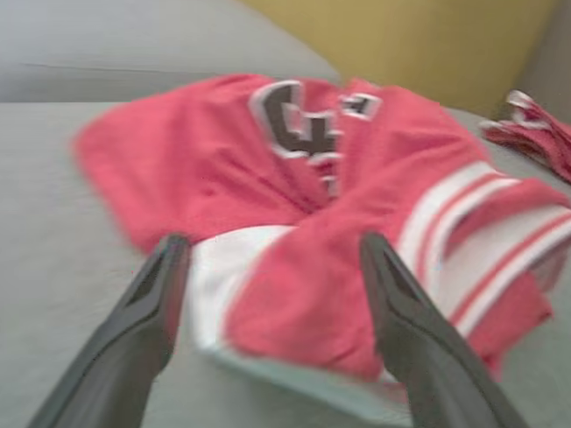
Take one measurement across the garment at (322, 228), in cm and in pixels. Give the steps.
True span ~ 24.8 cm
Edge pixels: (91, 124), (535, 324)
Apparent span = sqrt((535 - 91)**2 + (324 - 124)**2) = 487 px
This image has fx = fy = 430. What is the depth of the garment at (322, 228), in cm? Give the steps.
Distance = focal length * true span / apparent span = 430 * 24.8 / 487 = 21.9 cm
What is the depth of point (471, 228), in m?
0.169
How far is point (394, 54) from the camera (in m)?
0.725
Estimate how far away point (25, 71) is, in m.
0.495
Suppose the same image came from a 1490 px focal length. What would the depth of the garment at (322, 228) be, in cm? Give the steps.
Distance = focal length * true span / apparent span = 1490 * 24.8 / 487 = 75.9 cm
